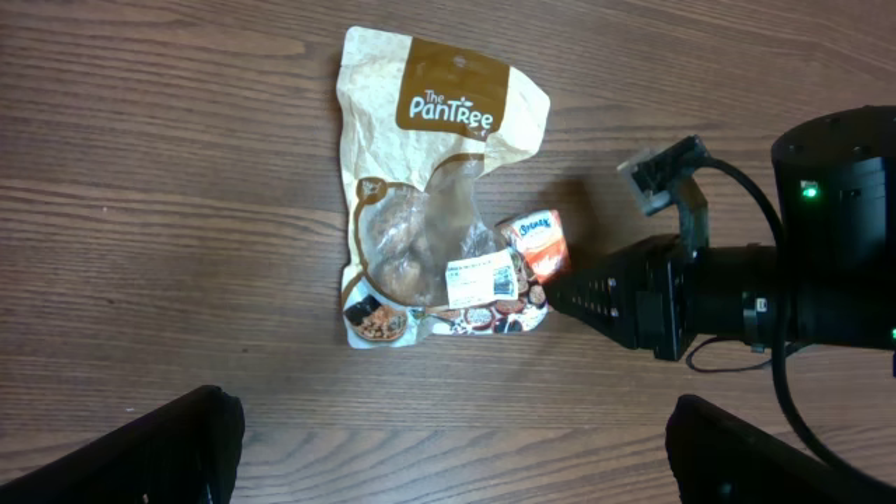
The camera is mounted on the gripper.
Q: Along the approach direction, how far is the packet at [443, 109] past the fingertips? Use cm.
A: 22.9 cm
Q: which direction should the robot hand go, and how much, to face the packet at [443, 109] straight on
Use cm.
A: Left by 0.4 cm; up by 2.7 cm
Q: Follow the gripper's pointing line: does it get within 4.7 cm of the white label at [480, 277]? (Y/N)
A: N
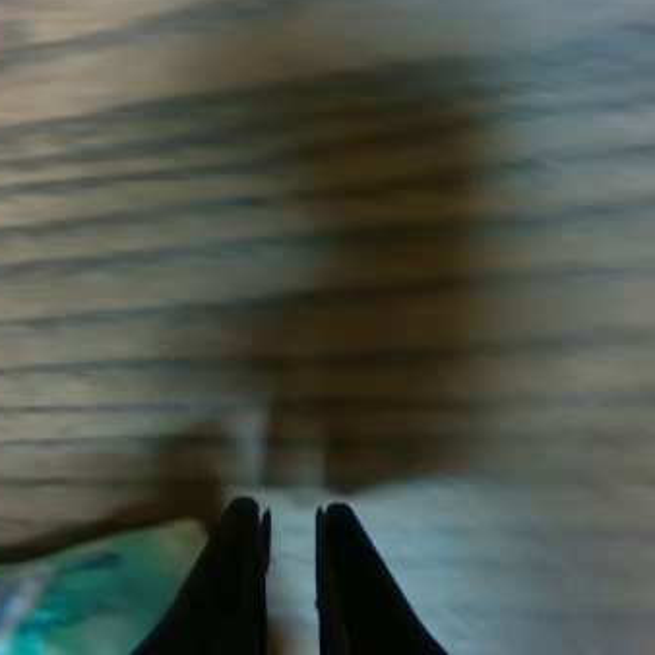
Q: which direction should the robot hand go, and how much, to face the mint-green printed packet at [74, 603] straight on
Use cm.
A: Left by 4.0 cm; down by 2.0 cm
